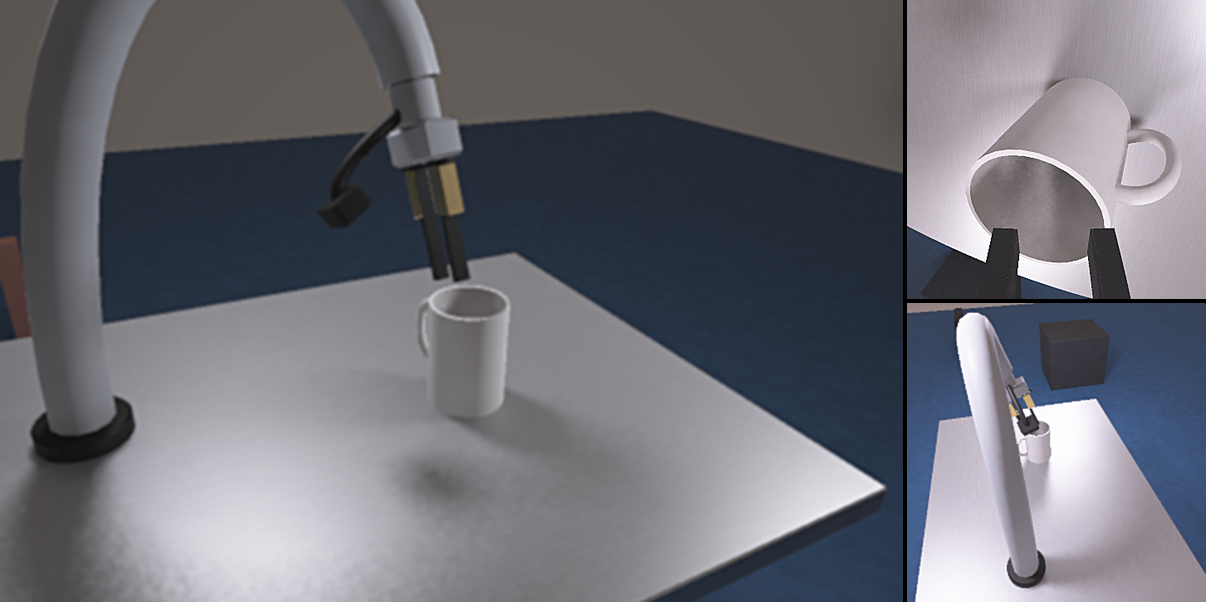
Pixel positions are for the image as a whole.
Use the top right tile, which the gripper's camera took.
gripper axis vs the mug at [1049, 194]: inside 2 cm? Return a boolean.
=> False
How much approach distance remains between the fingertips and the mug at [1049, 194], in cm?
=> 8.8
